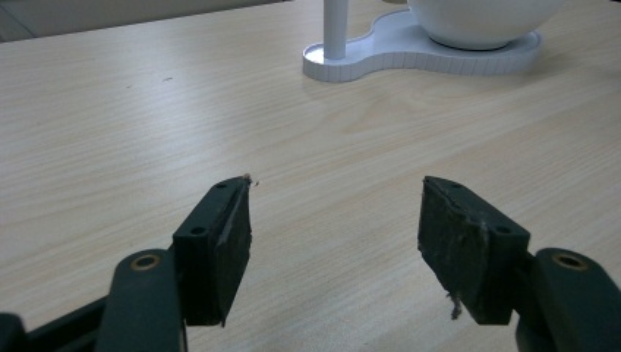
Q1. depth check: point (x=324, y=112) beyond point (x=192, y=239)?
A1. Yes.

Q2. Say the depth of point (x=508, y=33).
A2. 26.2 cm.

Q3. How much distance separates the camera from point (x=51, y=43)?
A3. 36.5 cm.

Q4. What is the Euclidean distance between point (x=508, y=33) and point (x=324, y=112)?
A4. 17.2 cm.

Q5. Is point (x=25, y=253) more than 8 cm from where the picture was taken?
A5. Yes.

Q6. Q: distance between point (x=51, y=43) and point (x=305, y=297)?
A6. 43.0 cm.

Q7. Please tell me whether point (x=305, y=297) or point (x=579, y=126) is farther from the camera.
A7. Point (x=579, y=126).

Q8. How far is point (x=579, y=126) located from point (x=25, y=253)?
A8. 33.7 cm.

